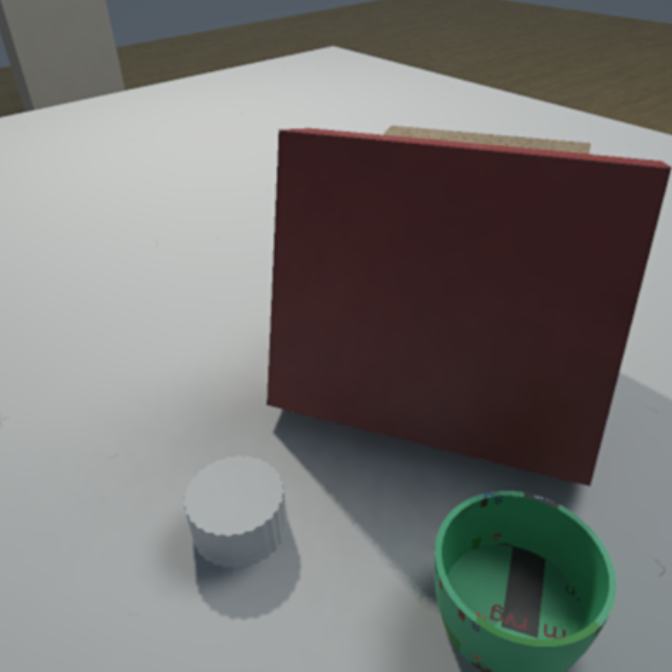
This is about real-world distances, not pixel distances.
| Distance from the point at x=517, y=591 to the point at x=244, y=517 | 10.3 cm |
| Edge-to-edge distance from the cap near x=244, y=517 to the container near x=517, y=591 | 6.1 cm |
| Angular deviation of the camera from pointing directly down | 53 degrees |
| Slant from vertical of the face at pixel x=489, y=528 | 8 degrees |
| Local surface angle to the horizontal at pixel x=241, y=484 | 0 degrees |
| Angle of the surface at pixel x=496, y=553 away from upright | 89 degrees |
